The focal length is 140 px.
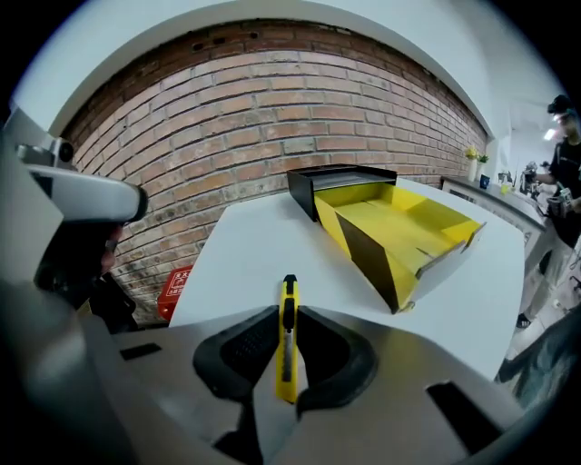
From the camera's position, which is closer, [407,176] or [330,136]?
[330,136]

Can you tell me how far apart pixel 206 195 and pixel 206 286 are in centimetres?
40.2

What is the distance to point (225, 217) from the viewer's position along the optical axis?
0.367m

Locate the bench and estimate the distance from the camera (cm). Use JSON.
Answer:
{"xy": [245, 245], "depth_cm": 22.7}

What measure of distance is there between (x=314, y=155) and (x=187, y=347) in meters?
0.583

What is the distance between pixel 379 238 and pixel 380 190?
181 mm

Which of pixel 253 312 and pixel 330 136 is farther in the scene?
pixel 330 136

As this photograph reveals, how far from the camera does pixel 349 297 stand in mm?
120

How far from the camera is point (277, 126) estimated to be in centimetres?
38.6

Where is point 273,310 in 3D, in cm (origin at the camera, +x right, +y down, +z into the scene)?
(-1.3, 5.5, 9.6)

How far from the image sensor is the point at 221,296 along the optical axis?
5.58 inches

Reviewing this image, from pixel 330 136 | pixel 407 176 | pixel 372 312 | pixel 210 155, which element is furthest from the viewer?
pixel 407 176

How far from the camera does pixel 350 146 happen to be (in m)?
0.466

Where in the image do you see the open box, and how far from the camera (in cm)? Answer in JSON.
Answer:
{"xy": [398, 227], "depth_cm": 19.1}

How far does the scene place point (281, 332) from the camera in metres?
0.101

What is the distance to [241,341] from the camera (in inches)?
2.39

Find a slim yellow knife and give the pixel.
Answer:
(288, 354)

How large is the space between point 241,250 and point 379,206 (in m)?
0.290

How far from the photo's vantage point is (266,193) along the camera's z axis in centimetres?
48.9

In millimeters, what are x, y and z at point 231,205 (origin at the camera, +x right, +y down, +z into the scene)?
(-212, -112, 469)
